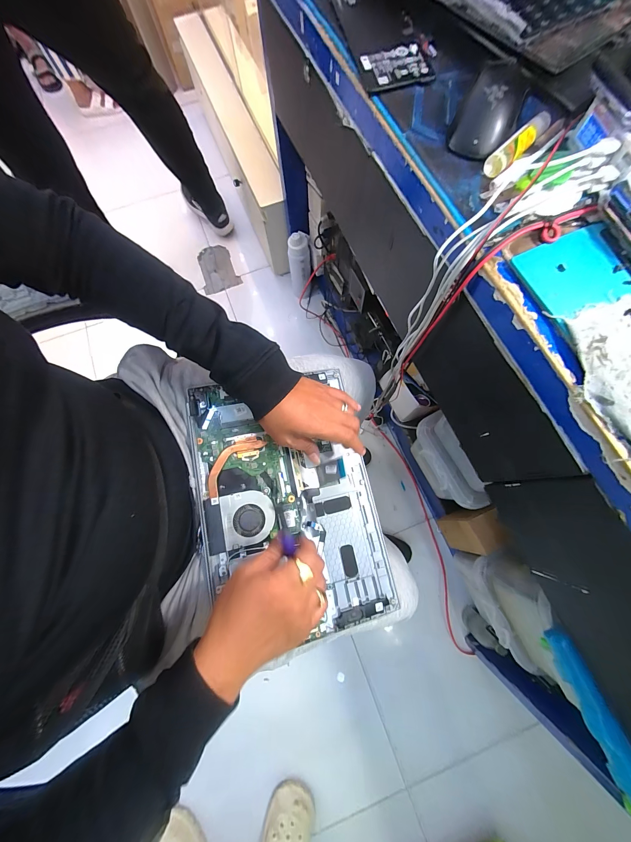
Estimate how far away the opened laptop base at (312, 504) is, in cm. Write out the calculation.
Endpoints: (189, 390), (396, 611)
True span ≈ 42.3 cm
Span in the image = sqrt((396 - 189)^2 + (611 - 390)^2) = 303 px
Focal length ≈ 280 px
Distance = focal length * true span / span in the image = 280 * 42.3 / 303 = 39.1 cm
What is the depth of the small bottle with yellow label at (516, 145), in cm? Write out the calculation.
Endpoints: (484, 175), (550, 116)
True span ≈ 9.6 cm
Span in the image = sqrt((550 - 484)^2 + (175 - 116)^2) = 89 px
Distance = focal length * true span / span in the image = 280 * 9.6 / 89 = 30.2 cm
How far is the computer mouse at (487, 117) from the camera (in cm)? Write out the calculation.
Endpoints: (513, 64), (465, 159)
True span ≈ 11.7 cm
Span in the image = sqrt((513 - 465)^2 + (159 - 64)^2) = 106 px
Distance = focal length * true span / span in the image = 280 * 11.7 / 106 = 30.9 cm
